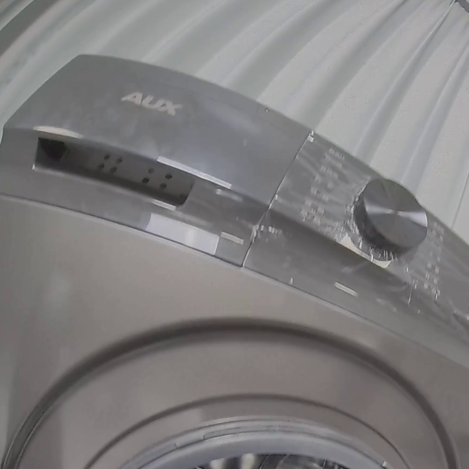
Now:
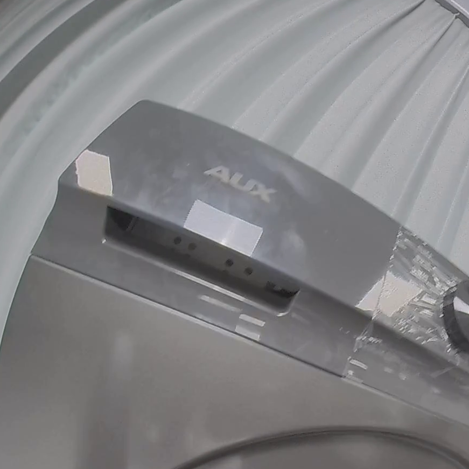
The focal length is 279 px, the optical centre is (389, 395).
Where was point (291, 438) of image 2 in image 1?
[191, 335]
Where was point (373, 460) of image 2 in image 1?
[284, 364]
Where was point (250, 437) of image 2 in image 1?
[148, 332]
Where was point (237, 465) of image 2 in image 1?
[139, 365]
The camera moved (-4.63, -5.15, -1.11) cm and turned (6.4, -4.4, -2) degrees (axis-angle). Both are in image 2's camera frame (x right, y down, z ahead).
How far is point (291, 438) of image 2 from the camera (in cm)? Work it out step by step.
In image 1: (191, 335)
Lens distortion: too large to triangulate
Depth ≈ 17.3 cm
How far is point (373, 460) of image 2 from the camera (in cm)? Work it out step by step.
In image 1: (284, 364)
Lens distortion: small
With the camera's turn undone = (284, 364) rotated by (-6.4, 4.4, 2) degrees = (309, 393)
Parallax in y = 393 - 460 = -67 px
Pixels from centre = 393 - 395 = -2 px
Depth = (focal length · move down - pixels from centre · move ahead) / parallax = (279 · (-5.15) - (-2) · (-1.11)) / (-67) = (-1436.85 - 2.22) / (-67) = -1439.07 / (-67) = 21.5 cm
